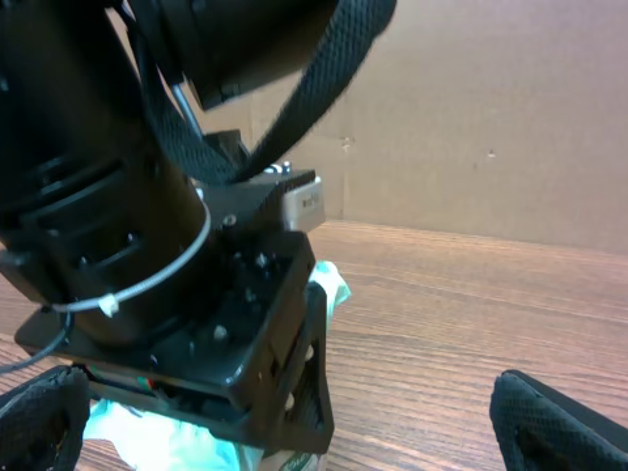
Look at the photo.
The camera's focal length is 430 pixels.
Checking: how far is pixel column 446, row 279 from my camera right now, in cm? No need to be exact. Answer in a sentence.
The camera is separated from pixel column 446, row 279 by 50 centimeters.
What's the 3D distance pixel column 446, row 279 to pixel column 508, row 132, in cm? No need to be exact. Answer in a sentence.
The segment joining pixel column 446, row 279 and pixel column 508, row 132 has a length of 20 centimeters.
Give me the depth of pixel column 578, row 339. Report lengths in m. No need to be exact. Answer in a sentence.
The z-distance from the camera to pixel column 578, row 339 is 0.40 meters.
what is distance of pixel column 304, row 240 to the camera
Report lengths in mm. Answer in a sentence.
The z-distance from the camera to pixel column 304, row 240 is 152 millimeters.
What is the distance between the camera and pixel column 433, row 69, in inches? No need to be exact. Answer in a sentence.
Pixel column 433, row 69 is at a depth of 21 inches.
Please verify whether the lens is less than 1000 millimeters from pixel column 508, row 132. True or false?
True
